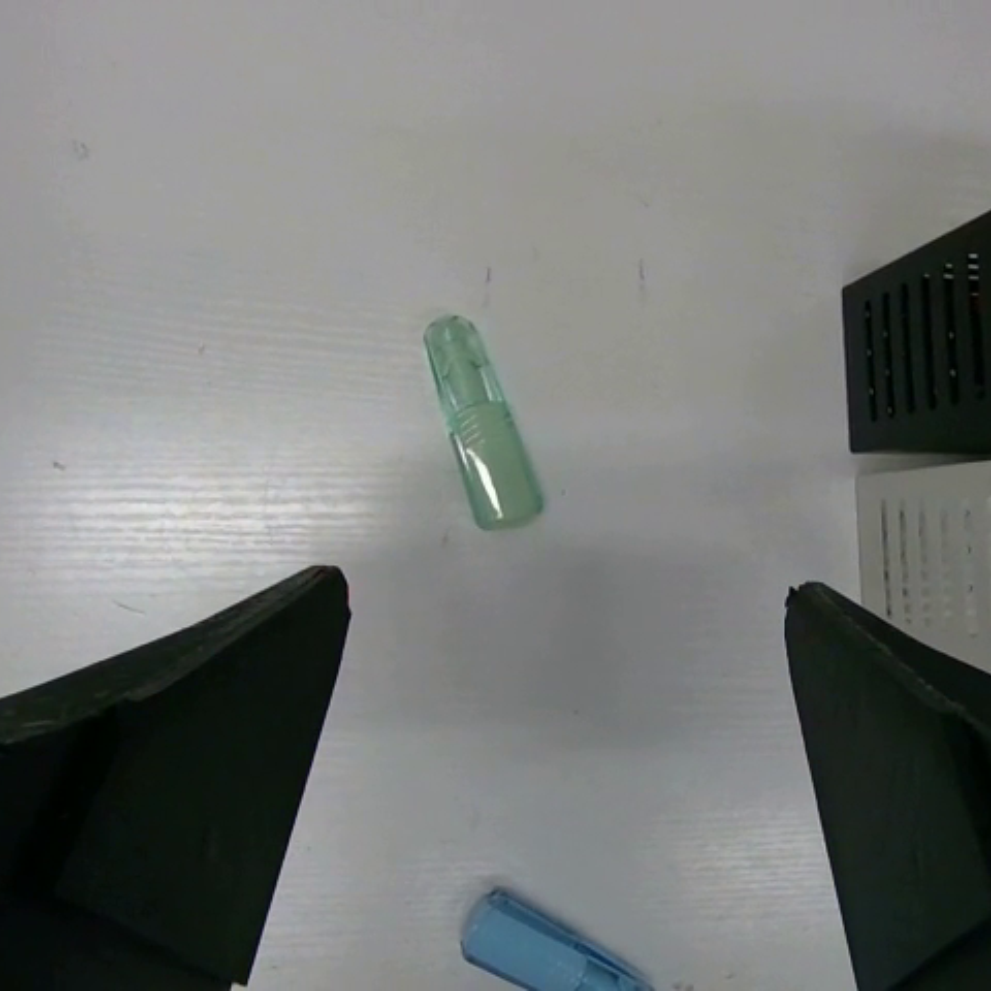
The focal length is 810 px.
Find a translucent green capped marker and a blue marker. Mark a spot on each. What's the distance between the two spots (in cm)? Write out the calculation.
Translucent green capped marker: pixel (480, 424), depth: about 31.1 cm
Blue marker: pixel (548, 954), depth: about 31.2 cm
Difference across the image: about 20.7 cm
Depth difference = 31.2 - 31.1 = 0.1 cm
Straight-line distance = sqrt(difference across the image^2 + depth difference^2) = sqrt(20.7^2 + 0.1^2) = 20.7 cm
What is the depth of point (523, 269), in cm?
32.9
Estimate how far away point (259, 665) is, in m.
0.113
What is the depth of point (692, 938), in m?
0.338
